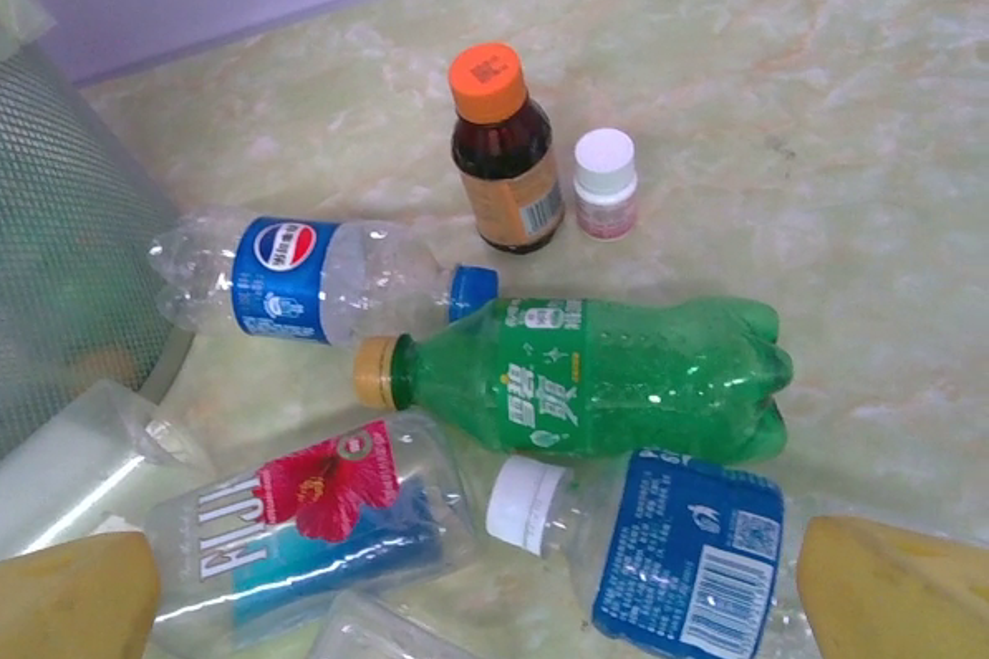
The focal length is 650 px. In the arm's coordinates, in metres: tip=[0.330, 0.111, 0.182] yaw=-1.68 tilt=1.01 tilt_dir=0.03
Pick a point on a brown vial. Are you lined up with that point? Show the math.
Brown vial: at (501, 156)
Spot straight below the gripper: (580, 645)
Error right in the image ≈ -0.006 m
Error up in the image ≈ 0.173 m
Image right, in the arm's axes = (cos(yaw), sin(yaw)) = (cos(-1.68), sin(-1.68)) = (-0.109, -0.994)
Image up, in the arm's axes = (-sin(yaw), cos(yaw)) = (0.994, -0.109)
Move = error right × image right + error up × image up = -0.006 × (-0.109, -0.994) + 0.173 × (0.994, -0.109) = (0.173, -0.013) m
Target = tip + move = (0.330, 0.111) + (0.173, -0.013) = (0.503, 0.098) m
Distance to move = √(0.173² + (-0.013)²) = 0.173 m
Lined up (within 0.02 m)? 0.173 ≥ 0.02, so no
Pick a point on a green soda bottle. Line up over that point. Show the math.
Green soda bottle: at (625, 380)
Spot straight below the gripper: (580, 645)
Error right in the image ≈ 0.029 m
Error up in the image ≈ 0.077 m
Image right, in the arm's axes = (cos(yaw), sin(yaw)) = (cos(-1.68), sin(-1.68)) = (-0.109, -0.994)
Image up, in the arm's axes = (-sin(yaw), cos(yaw)) = (0.994, -0.109)
Move = error right × image right + error up × image up = 0.029 × (-0.109, -0.994) + 0.077 × (0.994, -0.109) = (0.073, -0.037) m
Target = tip + move = (0.330, 0.111) + (0.073, -0.037) = (0.403, 0.074) m
Distance to move = √(0.073² + (-0.037)²) = 0.082 m
Already lined up (within 0.02 m)? 0.082 ≥ 0.02, so no
